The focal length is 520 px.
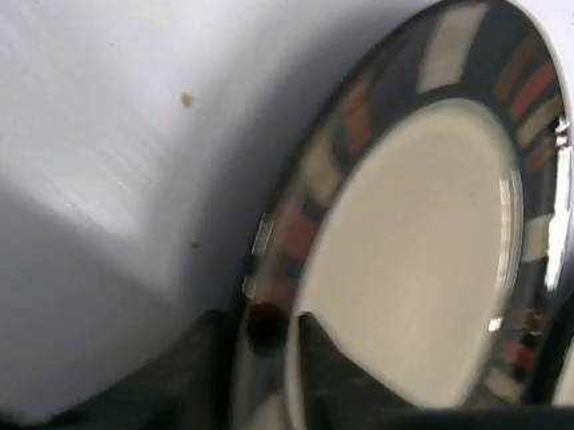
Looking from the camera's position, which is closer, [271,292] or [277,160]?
[271,292]

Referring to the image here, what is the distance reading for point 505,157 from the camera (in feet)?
0.73

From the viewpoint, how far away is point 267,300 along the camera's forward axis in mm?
134

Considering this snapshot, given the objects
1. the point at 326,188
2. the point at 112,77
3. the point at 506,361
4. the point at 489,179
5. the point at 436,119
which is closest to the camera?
the point at 112,77

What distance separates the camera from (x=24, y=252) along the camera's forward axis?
0.11 metres

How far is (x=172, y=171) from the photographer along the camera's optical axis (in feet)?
0.43

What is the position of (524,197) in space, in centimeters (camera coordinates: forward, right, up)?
(24.2, 10.9, 0.8)

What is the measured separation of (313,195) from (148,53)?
0.176 feet

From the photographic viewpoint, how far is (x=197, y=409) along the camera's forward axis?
0.10m

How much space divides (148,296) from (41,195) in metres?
0.04

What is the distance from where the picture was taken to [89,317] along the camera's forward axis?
12.1 centimetres

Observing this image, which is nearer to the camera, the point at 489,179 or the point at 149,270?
the point at 149,270

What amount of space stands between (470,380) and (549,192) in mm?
98

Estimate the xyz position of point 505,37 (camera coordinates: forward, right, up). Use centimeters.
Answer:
(18.7, 7.6, 6.1)

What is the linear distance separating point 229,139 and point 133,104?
2.9 cm

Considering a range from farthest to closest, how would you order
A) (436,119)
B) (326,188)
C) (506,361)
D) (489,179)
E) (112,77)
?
1. (506,361)
2. (489,179)
3. (436,119)
4. (326,188)
5. (112,77)

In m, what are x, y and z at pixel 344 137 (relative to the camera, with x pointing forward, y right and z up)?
(0.146, 0.016, 0.021)

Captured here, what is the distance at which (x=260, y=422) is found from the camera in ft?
0.45

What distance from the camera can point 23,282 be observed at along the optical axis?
0.11m

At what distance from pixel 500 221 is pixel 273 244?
14.6 cm

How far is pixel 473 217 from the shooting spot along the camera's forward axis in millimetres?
219

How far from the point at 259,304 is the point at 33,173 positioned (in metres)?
0.06

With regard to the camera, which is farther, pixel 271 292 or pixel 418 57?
pixel 418 57
